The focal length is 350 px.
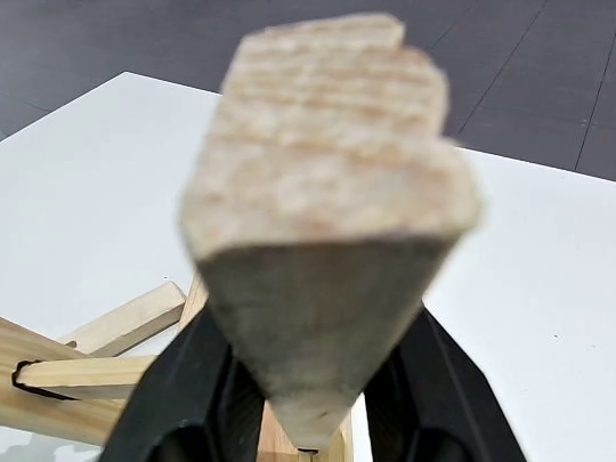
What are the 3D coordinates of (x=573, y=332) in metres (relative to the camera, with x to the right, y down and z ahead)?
(0.173, 0.066, 0.219)

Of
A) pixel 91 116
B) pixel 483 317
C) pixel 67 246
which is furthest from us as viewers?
pixel 91 116

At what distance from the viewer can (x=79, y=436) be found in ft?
0.58

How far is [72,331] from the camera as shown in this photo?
0.27m

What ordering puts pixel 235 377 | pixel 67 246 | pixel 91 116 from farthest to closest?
pixel 91 116, pixel 67 246, pixel 235 377

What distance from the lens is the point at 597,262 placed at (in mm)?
246

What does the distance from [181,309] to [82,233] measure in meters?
0.18

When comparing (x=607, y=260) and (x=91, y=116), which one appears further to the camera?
(x=91, y=116)

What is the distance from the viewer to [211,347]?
0.06m

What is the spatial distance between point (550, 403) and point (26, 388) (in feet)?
0.90

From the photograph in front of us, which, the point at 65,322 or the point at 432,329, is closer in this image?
the point at 432,329

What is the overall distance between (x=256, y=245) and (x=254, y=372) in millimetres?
34

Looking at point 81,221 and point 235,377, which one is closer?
point 235,377

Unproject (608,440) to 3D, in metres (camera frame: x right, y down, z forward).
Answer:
(0.166, 0.115, 0.179)

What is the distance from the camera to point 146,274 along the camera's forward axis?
12.60 inches

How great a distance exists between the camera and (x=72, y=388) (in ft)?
0.50

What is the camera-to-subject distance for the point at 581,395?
0.20 m

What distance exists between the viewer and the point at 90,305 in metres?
0.31

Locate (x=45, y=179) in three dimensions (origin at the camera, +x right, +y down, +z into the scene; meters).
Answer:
(-0.338, -0.066, 0.459)

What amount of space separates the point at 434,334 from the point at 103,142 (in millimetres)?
546

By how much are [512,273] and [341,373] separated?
24.2 centimetres

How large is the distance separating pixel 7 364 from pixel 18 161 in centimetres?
46.5

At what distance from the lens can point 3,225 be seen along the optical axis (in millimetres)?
414
